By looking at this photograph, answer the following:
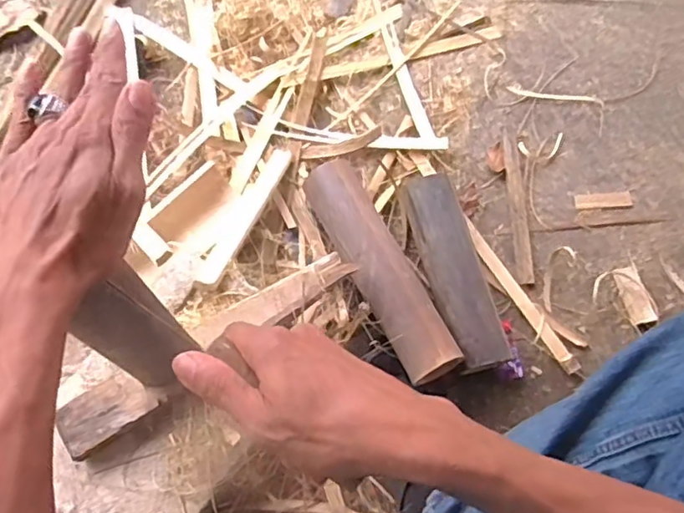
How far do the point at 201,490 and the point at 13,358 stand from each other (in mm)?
358

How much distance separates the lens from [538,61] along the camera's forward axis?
2.876 feet

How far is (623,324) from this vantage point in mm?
735

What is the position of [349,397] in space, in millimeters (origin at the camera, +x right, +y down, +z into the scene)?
(4, 71, 302)

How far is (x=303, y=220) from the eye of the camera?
76.5 cm

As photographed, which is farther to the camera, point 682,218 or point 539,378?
point 682,218

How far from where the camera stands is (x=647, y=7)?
906 mm

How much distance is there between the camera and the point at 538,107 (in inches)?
33.42

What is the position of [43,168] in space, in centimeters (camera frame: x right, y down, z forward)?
(-16.4, -4.9, 32.9)

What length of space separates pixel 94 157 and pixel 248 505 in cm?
45.4

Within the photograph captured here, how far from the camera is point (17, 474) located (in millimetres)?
261

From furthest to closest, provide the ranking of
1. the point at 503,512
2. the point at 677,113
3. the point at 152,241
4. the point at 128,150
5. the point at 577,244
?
the point at 677,113
the point at 577,244
the point at 152,241
the point at 128,150
the point at 503,512

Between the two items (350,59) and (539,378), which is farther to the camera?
(350,59)

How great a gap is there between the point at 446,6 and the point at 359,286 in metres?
0.480

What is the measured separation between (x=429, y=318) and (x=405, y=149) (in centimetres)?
26.5

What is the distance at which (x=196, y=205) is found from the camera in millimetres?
749

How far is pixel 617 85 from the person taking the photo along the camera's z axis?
86.2 cm

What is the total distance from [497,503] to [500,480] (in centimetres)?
1.4

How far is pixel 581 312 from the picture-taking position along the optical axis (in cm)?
74.3

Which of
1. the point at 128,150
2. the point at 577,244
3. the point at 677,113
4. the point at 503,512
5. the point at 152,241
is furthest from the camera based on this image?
the point at 677,113

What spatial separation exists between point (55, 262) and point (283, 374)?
0.132 metres

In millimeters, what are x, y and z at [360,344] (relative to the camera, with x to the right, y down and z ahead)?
(22, 102, 692)

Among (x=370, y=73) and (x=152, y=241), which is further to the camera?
(x=370, y=73)
